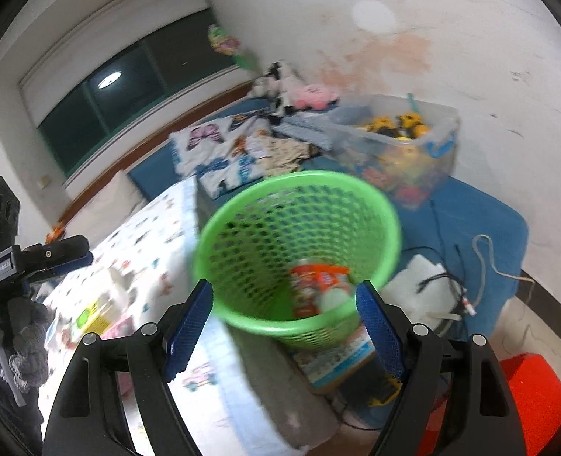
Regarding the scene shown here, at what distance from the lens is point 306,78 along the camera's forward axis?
1095 millimetres

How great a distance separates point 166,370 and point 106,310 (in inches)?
13.33

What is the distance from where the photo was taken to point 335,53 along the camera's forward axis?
78.1cm

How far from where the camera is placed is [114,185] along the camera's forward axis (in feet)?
3.46

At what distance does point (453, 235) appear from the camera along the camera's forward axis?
1.594ft

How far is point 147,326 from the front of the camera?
71 mm

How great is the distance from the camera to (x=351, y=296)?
0.39 meters

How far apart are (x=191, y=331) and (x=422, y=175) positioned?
66.1 centimetres

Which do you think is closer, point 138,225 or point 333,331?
point 333,331

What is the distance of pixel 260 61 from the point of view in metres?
1.37

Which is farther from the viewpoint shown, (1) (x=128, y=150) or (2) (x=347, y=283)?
(1) (x=128, y=150)

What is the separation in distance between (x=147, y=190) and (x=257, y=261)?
114.1 cm

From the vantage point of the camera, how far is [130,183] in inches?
44.34

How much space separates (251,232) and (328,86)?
3.251 feet

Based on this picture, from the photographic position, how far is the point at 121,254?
0.46m

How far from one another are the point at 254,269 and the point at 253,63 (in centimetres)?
176.6

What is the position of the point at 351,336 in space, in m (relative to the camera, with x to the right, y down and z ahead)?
(0.137, 0.211, 0.390)

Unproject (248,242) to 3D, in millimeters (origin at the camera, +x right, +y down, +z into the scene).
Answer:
(-58, 26, 403)

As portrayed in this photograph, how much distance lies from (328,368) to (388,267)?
26.8cm

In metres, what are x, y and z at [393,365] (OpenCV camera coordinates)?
(0.041, 0.051, 0.065)

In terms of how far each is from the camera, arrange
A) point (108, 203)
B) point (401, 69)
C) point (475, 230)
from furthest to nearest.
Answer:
1. point (108, 203)
2. point (401, 69)
3. point (475, 230)

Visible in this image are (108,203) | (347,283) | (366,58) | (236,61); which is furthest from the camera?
(236,61)

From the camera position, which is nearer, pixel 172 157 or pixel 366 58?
pixel 366 58
